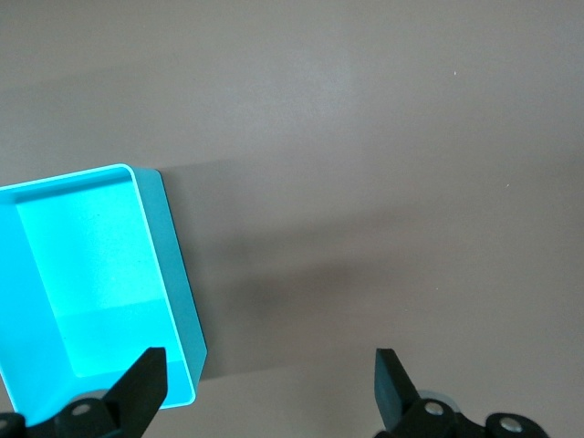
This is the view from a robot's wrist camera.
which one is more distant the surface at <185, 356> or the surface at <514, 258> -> the surface at <514, 258>
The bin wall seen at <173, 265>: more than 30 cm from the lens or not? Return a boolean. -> true
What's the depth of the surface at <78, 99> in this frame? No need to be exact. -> 49 cm
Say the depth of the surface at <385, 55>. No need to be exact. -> 47 cm
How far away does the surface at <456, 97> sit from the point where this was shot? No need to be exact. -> 48 cm
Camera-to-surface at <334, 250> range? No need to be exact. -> 52 cm
